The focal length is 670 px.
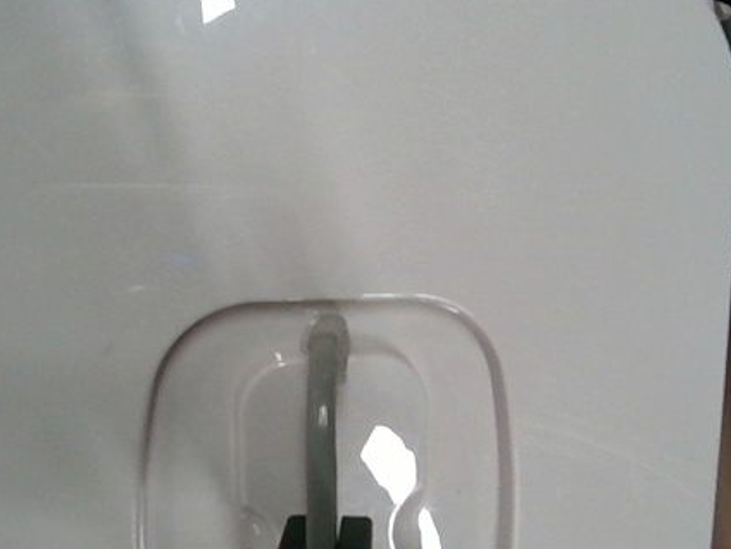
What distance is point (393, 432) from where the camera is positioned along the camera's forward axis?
168mm

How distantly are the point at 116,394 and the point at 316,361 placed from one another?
4.8 centimetres

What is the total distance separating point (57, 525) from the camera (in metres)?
0.15

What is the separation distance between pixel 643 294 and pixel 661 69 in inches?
2.25

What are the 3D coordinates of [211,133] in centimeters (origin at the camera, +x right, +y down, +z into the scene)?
(-3.5, -3.2, 15.5)

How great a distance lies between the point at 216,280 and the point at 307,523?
0.06 metres

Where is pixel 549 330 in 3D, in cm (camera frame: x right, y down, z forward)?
(4.8, 1.5, 17.3)

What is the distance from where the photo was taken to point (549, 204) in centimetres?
17.1

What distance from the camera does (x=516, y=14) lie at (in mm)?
165

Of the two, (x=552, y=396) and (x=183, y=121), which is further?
(x=552, y=396)

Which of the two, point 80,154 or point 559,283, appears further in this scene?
point 559,283

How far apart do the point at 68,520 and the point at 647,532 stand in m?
0.15

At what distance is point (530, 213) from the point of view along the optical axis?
170 mm

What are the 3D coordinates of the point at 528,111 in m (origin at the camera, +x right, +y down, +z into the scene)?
(0.040, -0.040, 0.168)

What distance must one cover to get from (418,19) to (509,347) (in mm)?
83

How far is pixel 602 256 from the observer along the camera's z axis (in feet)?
0.57

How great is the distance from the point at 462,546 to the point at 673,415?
0.07 meters

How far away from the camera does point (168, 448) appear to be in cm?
16.0

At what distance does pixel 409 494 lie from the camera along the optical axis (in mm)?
170

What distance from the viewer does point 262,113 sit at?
0.16 meters

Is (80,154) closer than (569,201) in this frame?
Yes
